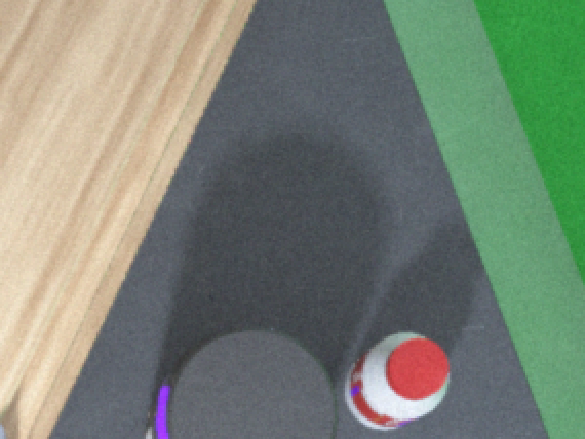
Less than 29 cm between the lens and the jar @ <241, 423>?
No

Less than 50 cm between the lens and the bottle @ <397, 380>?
No

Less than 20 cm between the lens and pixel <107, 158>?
No

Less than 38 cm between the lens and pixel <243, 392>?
No

